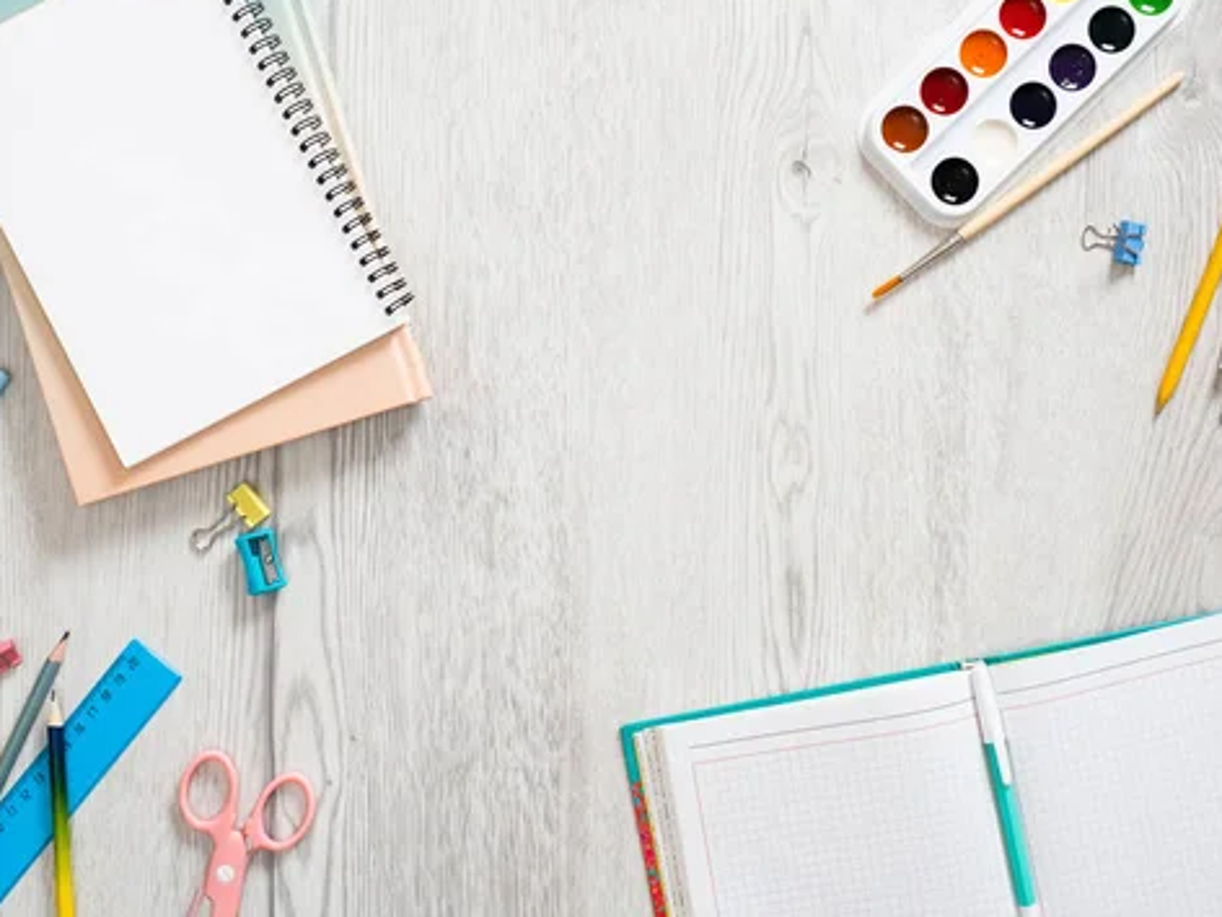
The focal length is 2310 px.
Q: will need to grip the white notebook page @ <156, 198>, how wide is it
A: 16 centimetres
